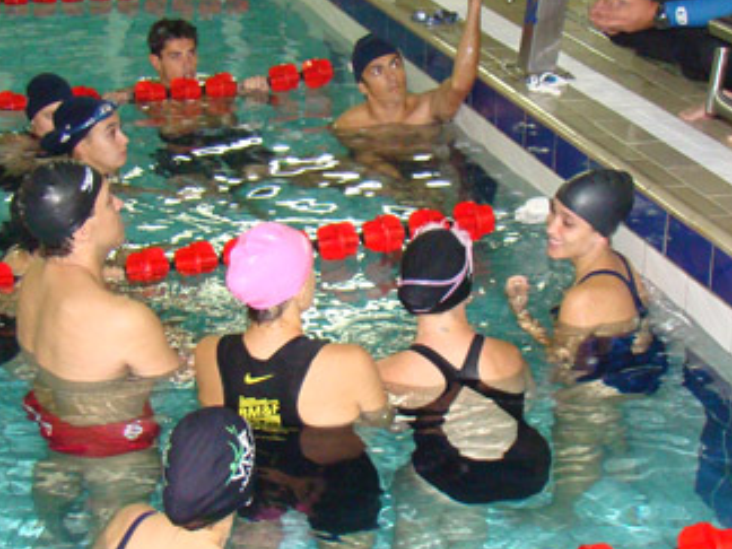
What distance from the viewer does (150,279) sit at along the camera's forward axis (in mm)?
5296

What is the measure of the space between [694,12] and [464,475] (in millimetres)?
2676

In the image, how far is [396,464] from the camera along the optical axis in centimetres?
393

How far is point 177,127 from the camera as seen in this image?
7.05 metres

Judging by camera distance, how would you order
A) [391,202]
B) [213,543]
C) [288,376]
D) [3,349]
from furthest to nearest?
1. [391,202]
2. [3,349]
3. [288,376]
4. [213,543]

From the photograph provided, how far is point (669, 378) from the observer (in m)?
4.48

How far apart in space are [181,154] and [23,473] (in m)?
2.93

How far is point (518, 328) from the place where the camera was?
16.0ft

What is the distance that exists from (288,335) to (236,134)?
3.47 meters

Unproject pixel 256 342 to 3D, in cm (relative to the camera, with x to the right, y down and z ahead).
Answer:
(-28, 18, 363)

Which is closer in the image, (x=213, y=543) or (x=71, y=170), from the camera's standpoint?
(x=213, y=543)

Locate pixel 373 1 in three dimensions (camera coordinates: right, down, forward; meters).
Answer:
(0.05, -1.55, 7.87)

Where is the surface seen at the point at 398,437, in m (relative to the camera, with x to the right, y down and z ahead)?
(0.09, 0.46, 3.93)

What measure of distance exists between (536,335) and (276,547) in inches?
52.1

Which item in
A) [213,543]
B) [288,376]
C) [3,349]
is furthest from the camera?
[3,349]

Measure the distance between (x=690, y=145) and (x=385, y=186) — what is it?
1.48 meters

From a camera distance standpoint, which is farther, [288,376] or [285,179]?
[285,179]

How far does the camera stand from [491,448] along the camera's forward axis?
384 centimetres

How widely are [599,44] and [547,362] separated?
2861 millimetres

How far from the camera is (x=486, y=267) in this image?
5.40 m

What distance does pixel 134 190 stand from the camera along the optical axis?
20.4ft

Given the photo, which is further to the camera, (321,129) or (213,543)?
(321,129)

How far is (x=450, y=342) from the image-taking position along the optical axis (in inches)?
153
